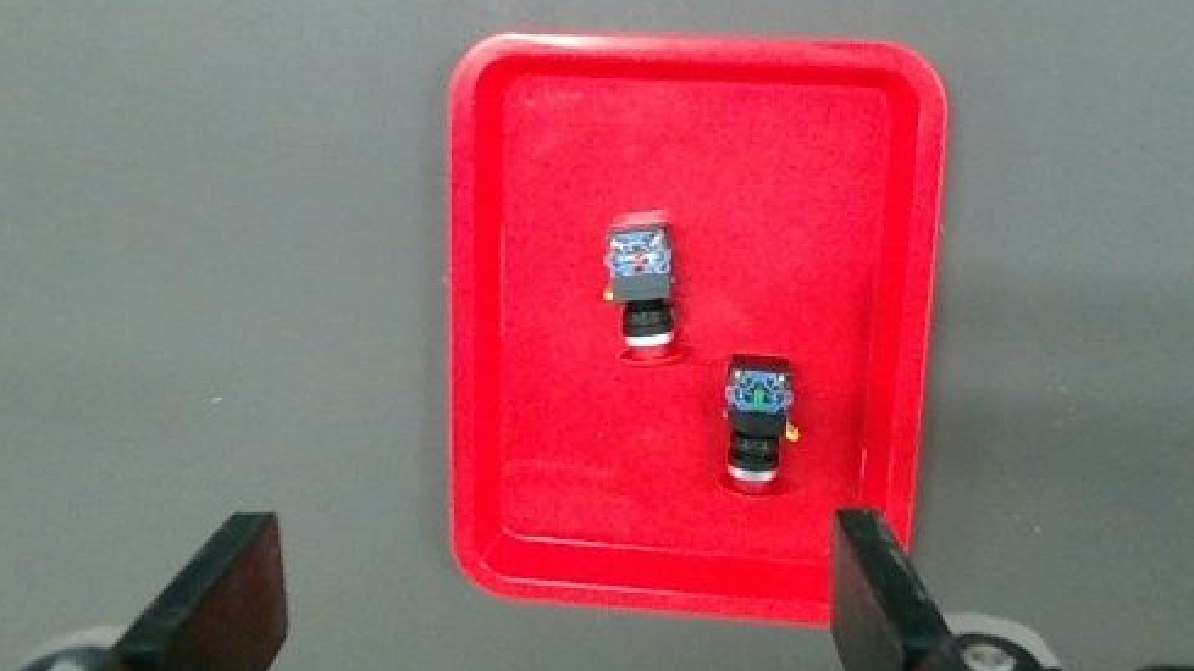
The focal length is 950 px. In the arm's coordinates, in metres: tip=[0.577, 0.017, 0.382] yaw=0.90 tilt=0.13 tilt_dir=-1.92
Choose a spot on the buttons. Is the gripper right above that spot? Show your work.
Buttons: at (643, 279)
Where the gripper would land: (682, 237)
Error right in the image ≈ -0.021 m
Error up in the image ≈ -0.019 m
Image right, in the arm's axes = (cos(yaw), sin(yaw)) = (cos(0.90), sin(0.90)) = (0.622, 0.783)
Image up, in the arm's axes = (-sin(yaw), cos(yaw)) = (-0.783, 0.622)
Move = error right × image right + error up × image up = -0.021 × (0.622, 0.783) + (-0.019) × (-0.783, 0.622) = (0.002, -0.028) m
Goal = tip + move = (0.577, 0.017) + (0.002, -0.028) = (0.579, -0.011) m
Distance to move = √(0.002² + (-0.028)²) = 0.028 m
Lined up (within 0.02 m)? 0.028 ≥ 0.02, so no
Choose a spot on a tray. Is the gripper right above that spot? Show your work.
Tray: at (543, 350)
Where the gripper would land: (682, 237)
Error right in the image ≈ -0.084 m
Error up in the image ≈ -0.068 m
Image right, in the arm's axes = (cos(yaw), sin(yaw)) = (cos(0.90), sin(0.90)) = (0.622, 0.783)
Image up, in the arm's axes = (-sin(yaw), cos(yaw)) = (-0.783, 0.622)
Move = error right × image right + error up × image up = -0.084 × (0.622, 0.783) + (-0.068) × (-0.783, 0.622) = (0.001, -0.108) m
Goal = tip + move = (0.577, 0.017) + (0.001, -0.108) = (0.578, -0.091) m
Distance to move = √(0.001² + (-0.108)²) = 0.108 m
Lined up (within 0.02 m)? 0.108 ≥ 0.02, so no
